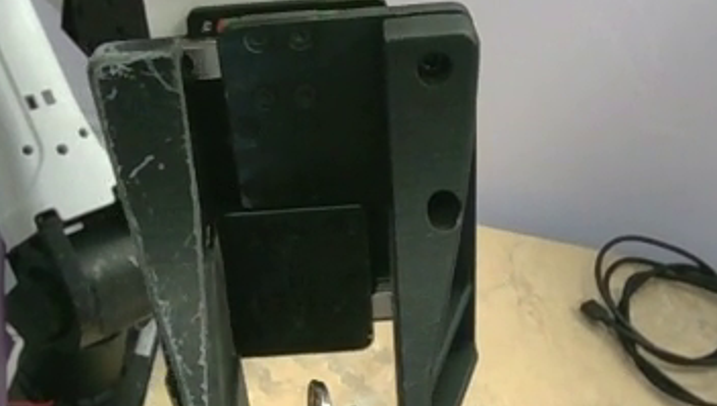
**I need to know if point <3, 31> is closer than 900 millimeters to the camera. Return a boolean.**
true

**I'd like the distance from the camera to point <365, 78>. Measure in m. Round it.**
Around 0.21 meters.

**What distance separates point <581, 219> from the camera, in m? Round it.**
Point <581, 219> sits about 0.85 meters away.

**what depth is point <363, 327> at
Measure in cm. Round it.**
That's 25 centimeters.

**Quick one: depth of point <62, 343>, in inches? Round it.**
19 inches.

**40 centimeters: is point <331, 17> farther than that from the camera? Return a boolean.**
false

